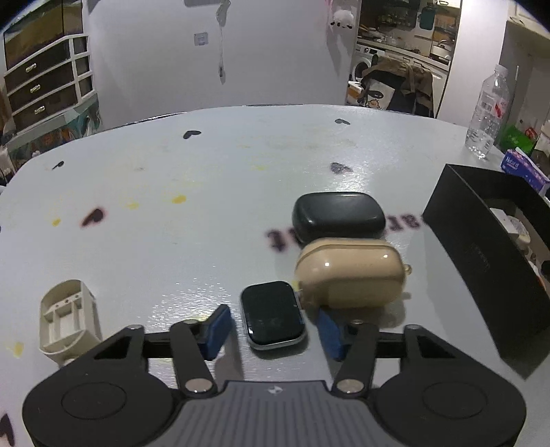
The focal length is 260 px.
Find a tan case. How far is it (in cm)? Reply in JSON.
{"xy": [339, 273], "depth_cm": 14.3}
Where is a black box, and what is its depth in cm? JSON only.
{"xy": [493, 258], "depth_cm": 15.4}
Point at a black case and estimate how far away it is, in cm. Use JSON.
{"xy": [319, 215], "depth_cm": 19.2}
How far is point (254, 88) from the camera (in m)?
0.933
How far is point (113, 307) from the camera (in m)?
0.163
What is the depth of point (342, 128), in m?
0.383
